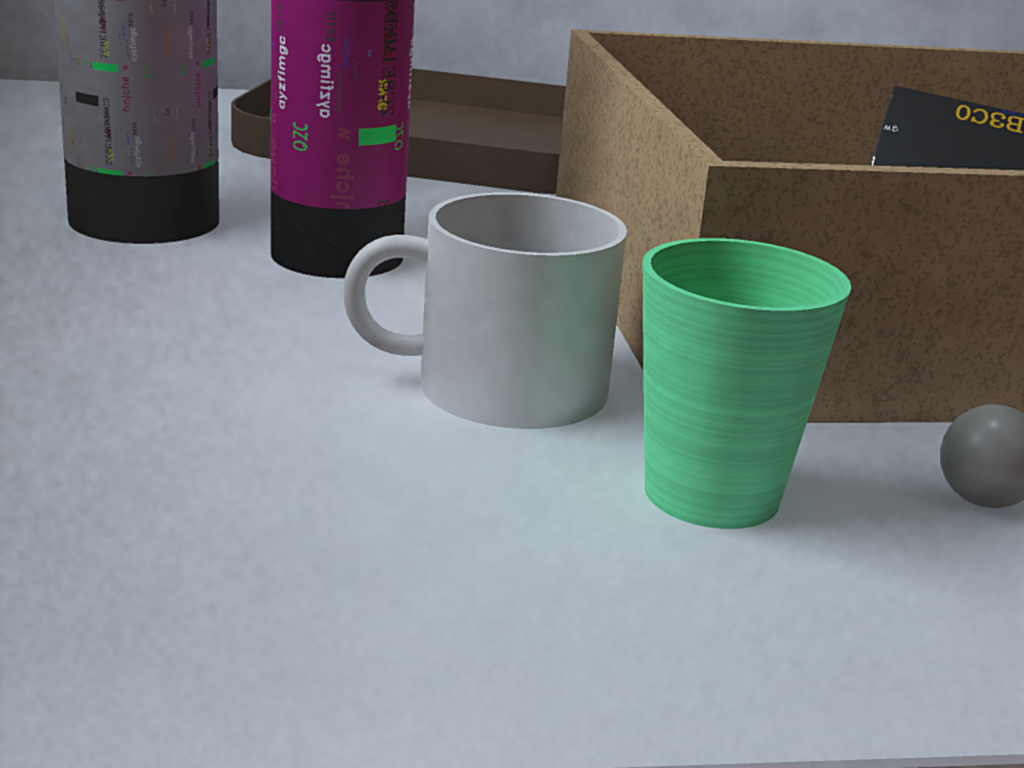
pixel (880, 164) distance from lens (millimeters):
728
the cup at (731, 373) depth estimate (millimeters):
505
the mug at (507, 307) z-depth (millimeters):
585
pixel (339, 589) distance to camera (millimeters):
482
